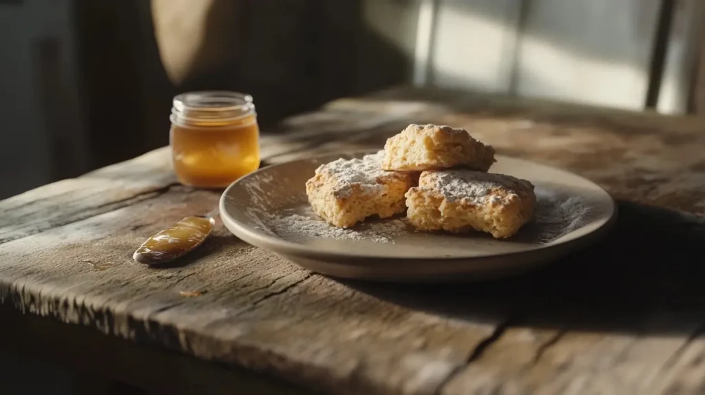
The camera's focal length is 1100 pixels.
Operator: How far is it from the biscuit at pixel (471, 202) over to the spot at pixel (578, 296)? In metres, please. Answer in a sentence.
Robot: My estimate is 0.086 meters.
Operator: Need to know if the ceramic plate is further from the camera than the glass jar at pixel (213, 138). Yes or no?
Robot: No
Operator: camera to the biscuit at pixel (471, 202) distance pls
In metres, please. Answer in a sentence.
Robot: Its depth is about 0.657 meters.
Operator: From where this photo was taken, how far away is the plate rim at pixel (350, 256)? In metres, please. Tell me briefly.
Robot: Maybe 0.593 meters.
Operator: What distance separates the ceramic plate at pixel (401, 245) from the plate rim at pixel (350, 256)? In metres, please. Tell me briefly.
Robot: 0.074 meters
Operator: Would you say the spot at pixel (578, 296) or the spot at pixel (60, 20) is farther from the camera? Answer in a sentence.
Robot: The spot at pixel (60, 20) lies farther out.
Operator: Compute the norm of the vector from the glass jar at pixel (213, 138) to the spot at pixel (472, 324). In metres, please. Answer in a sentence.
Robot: It comes to 0.292 meters.
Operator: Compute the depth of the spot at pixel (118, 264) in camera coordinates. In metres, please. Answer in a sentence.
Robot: It's about 0.661 meters away.
